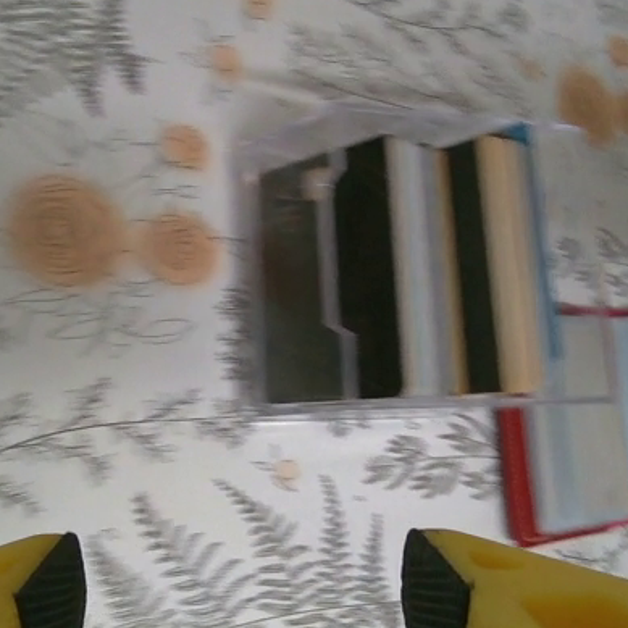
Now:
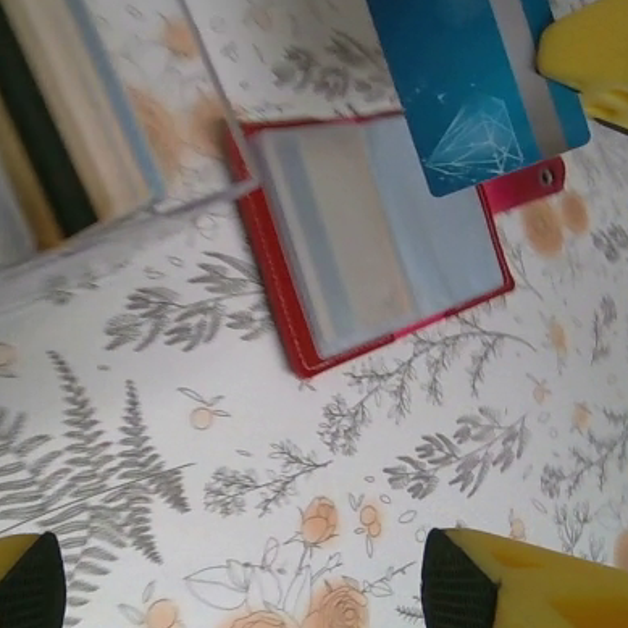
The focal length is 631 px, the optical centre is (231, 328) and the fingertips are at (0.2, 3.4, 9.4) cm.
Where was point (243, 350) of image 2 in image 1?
[471, 508]
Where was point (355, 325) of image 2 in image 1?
[577, 510]
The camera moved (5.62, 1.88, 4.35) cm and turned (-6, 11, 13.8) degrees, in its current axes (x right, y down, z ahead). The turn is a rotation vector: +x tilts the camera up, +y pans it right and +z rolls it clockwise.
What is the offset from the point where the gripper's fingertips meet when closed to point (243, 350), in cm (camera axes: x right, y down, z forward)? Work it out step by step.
In image 1: (471, 508)
Lens distortion: small
Corrected for the turn = (471, 508) rotated by (6, -11, -13.8) degrees = (363, 387)
Disparity in x = 363 - 243 = 120 px
Pixels from centre = 363 - 231 = 132 px
Depth = (focal length * move right - pixels from centre * move ahead) / disparity = (631 * 5.62 - 132 * 4.35) / 120 = (3546.22 - 574.2) / 120 = 2972.02 / 120 = 24.8 cm
Right of the camera = (x - centre x) * depth / focal length = (243 - 231) * 24.8 / 631 = 0.5 cm
Down from the camera = (y - centre y) * depth / focal length = (350 - 328) * 24.8 / 631 = 0.9 cm
From the fingertips = (right, down, depth) - fingertips = (0.5, 0.9, 24.8) - (0.2, 3.4, 9.4) = (0.3, -2.5, 15.4) cm
If I closed now, would that point be between the fingertips? no
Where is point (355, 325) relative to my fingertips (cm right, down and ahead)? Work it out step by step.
In image 1: (577, 510)
Lens distortion: small
Corrected for the turn = (577, 510) rotated by (6, -11, -13.8) degrees = (451, 364)
Disparity in x = 451 - 355 = 96 px
Pixels from centre = 451 - 231 = 220 px
Depth = (focal length * move right - pixels from centre * move ahead) / disparity = (631 * 5.62 - 220 * 4.35) / 96 = (3546.22 - 957) / 96 = 2589.22 / 96 = 27.0 cm
Right of the camera = (x - centre x) * depth / focal length = (355 - 231) * 27.0 / 631 = 5.3 cm
Down from the camera = (y - centre y) * depth / focal length = (325 - 328) * 27.0 / 631 = -0.1 cm
From the fingertips = (right, down, depth) - fingertips = (5.3, -0.1, 27.0) - (0.2, 3.4, 9.4) = (5.1, -3.5, 17.6) cm
If I closed now, would that point be between the fingertips? no
